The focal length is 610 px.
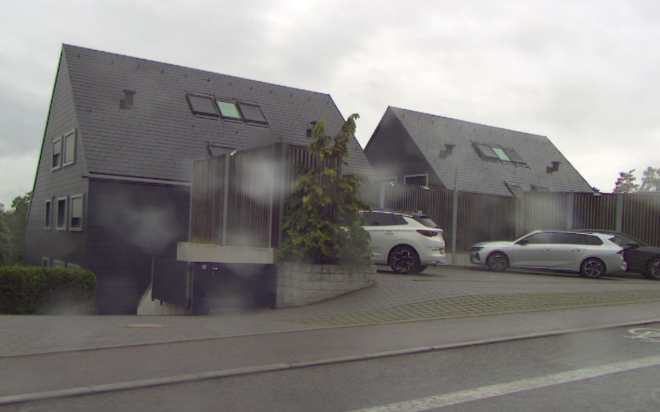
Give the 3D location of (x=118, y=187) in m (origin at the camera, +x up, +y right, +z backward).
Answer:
(0.73, -8.34, -23.19)

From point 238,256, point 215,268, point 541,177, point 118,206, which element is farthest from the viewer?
point 541,177

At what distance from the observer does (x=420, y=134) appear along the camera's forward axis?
39030mm

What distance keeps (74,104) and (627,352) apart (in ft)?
75.9

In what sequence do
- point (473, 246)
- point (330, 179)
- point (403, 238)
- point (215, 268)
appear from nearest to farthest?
point (215, 268), point (330, 179), point (403, 238), point (473, 246)

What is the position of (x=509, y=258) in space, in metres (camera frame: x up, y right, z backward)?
(-1.66, 5.72, -20.83)

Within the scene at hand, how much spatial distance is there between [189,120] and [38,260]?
87.2ft

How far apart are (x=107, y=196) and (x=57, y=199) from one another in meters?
5.30

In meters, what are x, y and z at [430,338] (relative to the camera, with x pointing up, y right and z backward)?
(-1.60, 1.22, -7.80)

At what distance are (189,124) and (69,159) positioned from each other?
5.83 m

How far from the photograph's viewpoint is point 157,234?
2416cm

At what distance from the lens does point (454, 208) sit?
2348 cm

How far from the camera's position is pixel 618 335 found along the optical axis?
8.66 meters

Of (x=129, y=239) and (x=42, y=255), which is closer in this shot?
(x=42, y=255)

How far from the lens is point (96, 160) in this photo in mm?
23168

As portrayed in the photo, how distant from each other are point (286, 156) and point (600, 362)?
26.1ft

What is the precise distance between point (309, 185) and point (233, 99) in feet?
65.1

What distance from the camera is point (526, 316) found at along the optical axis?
995 centimetres

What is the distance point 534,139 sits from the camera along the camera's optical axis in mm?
47755

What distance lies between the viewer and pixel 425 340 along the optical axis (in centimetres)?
767

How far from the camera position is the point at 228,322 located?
8.34 metres

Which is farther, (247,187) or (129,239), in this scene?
(129,239)

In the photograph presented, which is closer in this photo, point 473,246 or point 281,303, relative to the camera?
point 281,303
